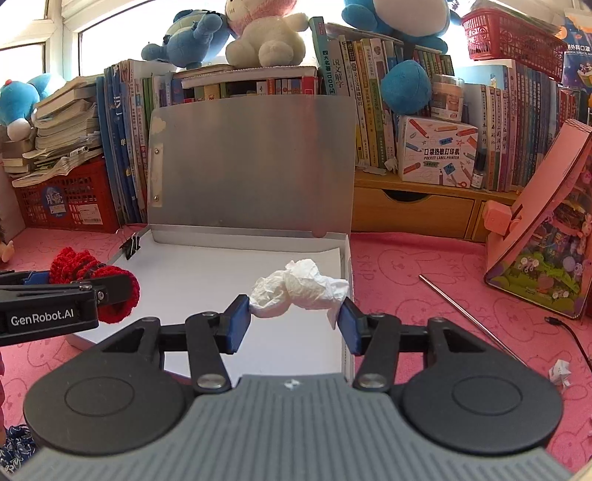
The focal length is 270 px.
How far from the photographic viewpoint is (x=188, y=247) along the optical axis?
0.387 m

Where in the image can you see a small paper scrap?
[561, 372]

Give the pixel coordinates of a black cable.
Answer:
(557, 322)

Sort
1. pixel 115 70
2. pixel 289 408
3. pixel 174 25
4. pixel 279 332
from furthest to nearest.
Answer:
1. pixel 174 25
2. pixel 115 70
3. pixel 279 332
4. pixel 289 408

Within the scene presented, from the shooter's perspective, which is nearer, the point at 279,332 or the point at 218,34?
the point at 279,332

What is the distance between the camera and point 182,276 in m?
0.330

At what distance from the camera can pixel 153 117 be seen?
372 mm

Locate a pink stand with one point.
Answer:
(548, 229)

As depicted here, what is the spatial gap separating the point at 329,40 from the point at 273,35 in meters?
0.087

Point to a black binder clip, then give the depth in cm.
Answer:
(130, 246), 34.0 cm

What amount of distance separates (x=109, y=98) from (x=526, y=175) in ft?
2.421

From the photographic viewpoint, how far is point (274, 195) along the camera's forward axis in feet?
1.233

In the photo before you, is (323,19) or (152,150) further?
(152,150)

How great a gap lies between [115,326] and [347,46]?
0.491 metres

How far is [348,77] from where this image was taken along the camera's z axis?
1.206 feet

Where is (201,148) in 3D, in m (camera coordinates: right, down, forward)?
(-0.134, -0.127, 0.376)

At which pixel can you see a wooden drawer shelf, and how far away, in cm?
(414, 211), 38.6 cm

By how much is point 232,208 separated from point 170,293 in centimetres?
15.0

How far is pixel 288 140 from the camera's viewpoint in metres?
0.357

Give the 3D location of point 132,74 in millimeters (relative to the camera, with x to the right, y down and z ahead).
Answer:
(-254, -253, 327)

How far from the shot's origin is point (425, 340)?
0.082 meters

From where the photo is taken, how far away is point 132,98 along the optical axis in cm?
34.7

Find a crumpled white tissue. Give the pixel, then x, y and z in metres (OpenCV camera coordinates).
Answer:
[300,287], at (0.004, 0.026, 0.135)
